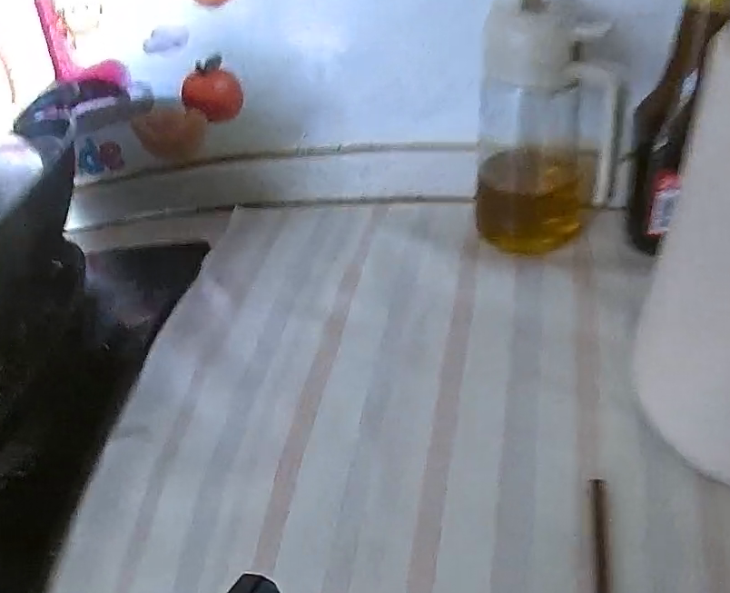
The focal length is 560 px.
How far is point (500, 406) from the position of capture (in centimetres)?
29.5

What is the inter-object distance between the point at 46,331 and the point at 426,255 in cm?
27.3

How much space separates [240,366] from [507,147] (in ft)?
0.717

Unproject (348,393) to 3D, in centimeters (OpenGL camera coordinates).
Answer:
(-1.0, -5.5, -32.1)

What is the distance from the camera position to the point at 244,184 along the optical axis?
1.632ft

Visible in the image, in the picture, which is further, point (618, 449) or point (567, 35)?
point (567, 35)

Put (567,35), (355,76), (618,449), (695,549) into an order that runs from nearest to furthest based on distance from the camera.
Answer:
1. (695,549)
2. (618,449)
3. (567,35)
4. (355,76)

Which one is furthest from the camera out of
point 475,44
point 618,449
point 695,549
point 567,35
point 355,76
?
point 355,76

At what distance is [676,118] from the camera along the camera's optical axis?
0.983 ft

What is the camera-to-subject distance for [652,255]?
14.33 inches

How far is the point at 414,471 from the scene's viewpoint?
0.275 metres

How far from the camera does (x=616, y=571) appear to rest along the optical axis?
0.213 meters

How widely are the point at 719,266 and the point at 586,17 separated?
24.1cm

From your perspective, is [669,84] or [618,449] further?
[669,84]

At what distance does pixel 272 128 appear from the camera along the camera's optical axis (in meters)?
0.466

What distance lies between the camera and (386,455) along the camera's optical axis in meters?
0.285

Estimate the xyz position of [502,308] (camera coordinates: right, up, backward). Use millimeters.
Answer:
(88, -7, -351)

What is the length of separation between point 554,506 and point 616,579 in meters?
0.048

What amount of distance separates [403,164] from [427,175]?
0.070 ft

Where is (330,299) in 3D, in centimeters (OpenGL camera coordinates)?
(-2.3, -0.1, -38.4)

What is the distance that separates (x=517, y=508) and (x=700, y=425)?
3.88 inches

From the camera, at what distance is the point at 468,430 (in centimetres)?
28.6
